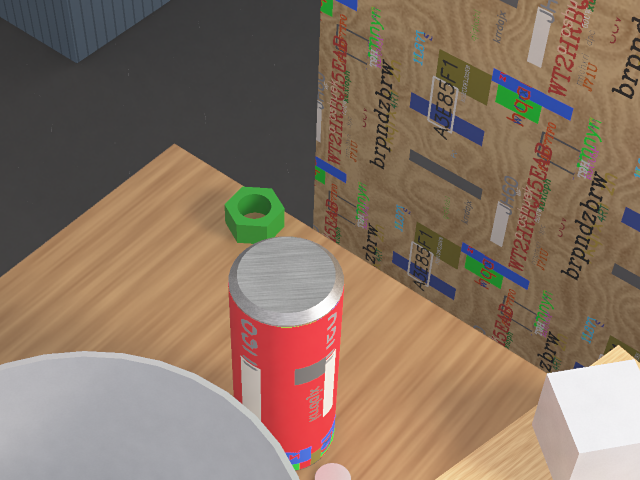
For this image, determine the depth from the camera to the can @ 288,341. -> 0.531 metres
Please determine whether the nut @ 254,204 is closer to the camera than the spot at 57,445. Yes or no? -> no
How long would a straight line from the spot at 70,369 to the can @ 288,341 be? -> 0.099 metres
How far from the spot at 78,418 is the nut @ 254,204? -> 0.221 metres
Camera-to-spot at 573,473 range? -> 0.592 metres
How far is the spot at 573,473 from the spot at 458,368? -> 0.101 metres
